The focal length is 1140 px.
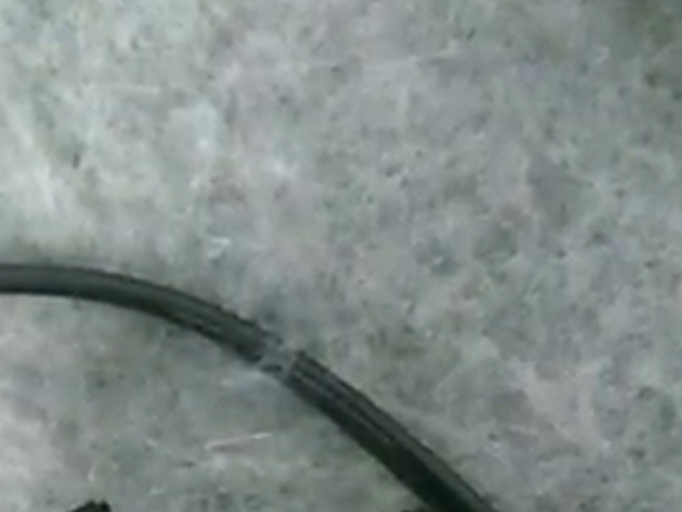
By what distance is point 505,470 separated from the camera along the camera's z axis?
0.434 ft

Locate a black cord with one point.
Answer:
[16, 287]

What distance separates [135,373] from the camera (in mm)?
125

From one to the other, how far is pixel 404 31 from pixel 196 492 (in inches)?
2.20

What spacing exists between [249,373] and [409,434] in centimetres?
1.9

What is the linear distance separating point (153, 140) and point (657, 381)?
64 millimetres

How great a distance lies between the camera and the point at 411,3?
129 mm

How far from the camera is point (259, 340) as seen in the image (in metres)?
0.124

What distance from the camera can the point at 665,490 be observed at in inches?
5.35

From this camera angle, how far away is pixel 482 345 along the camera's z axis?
13.1cm

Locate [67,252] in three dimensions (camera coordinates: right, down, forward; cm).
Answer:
(-3.0, -0.1, 12.3)

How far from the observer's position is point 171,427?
0.411 ft

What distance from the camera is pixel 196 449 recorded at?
12.6cm

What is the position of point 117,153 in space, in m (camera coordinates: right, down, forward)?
(-0.024, -0.011, 0.124)

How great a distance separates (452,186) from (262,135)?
0.022m
